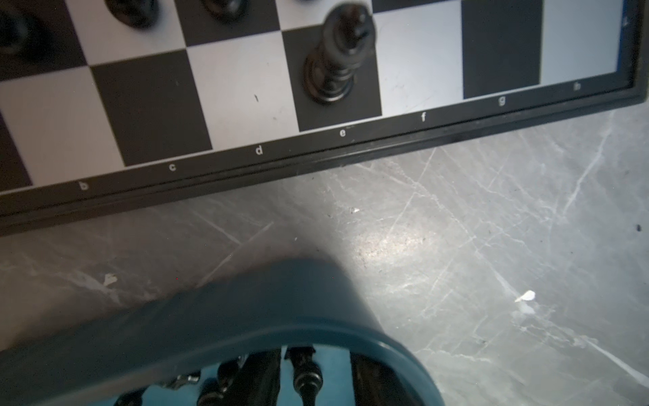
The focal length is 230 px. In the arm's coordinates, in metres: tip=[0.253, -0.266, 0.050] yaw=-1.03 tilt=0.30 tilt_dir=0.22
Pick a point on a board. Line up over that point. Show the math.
Board: pixel (174, 110)
Where the gripper would land: (308, 280)
Offset right in the picture ≈ -0.053 m
Offset up in the picture ≈ 0.083 m
Picture right, in the arm's axes = (cos(yaw), sin(yaw)) = (cos(-1.03), sin(-1.03)) = (0.515, -0.857)
Picture up, in the arm's axes = (-sin(yaw), cos(yaw)) = (0.857, 0.515)
Move = offset right · picture right + offset up · picture up = -0.053 · (0.515, -0.857) + 0.083 · (0.857, 0.515) = (0.044, 0.088) m
Target = tip + move = (0.253, -0.266) + (0.044, 0.088) = (0.297, -0.178) m
Length of the move = √(0.044² + 0.088²) = 0.098 m
Lined up already (within 0.02 m)? 0.098 ≥ 0.02, so no
